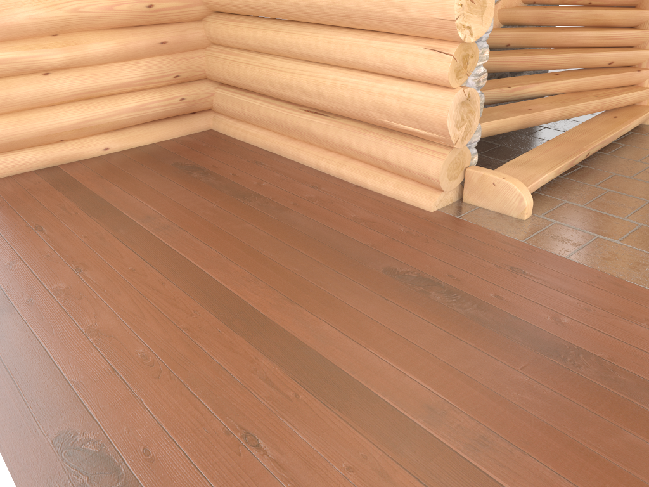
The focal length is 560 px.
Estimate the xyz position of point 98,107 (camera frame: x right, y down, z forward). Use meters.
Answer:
(-2.13, -1.28, 5.29)

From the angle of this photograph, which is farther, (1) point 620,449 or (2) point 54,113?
(2) point 54,113

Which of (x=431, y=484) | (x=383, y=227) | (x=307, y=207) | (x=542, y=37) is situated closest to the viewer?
(x=431, y=484)

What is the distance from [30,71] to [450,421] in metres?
4.55

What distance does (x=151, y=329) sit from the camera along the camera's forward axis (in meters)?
2.93

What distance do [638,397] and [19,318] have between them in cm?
308

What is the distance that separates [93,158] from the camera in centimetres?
536

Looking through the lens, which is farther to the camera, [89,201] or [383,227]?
[89,201]

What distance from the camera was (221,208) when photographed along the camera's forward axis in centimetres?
427

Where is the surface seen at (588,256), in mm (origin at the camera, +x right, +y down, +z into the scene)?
(1642, 81, 3496)

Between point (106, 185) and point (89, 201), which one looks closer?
point (89, 201)

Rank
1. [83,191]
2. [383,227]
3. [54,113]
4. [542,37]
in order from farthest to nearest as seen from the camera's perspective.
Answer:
1. [542,37]
2. [54,113]
3. [83,191]
4. [383,227]

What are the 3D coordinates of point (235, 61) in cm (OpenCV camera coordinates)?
(-87, -177, 548)

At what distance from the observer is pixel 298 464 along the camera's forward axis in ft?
7.04

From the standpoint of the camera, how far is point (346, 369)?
262 cm

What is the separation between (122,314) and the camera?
10.0 ft

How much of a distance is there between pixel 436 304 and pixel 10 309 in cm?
236

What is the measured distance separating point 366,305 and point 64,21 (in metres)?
3.74

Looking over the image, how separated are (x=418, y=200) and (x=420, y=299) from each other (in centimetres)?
126

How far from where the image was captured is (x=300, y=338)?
283cm

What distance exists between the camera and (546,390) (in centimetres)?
246

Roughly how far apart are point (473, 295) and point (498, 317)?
0.75ft

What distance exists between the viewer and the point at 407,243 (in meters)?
3.70
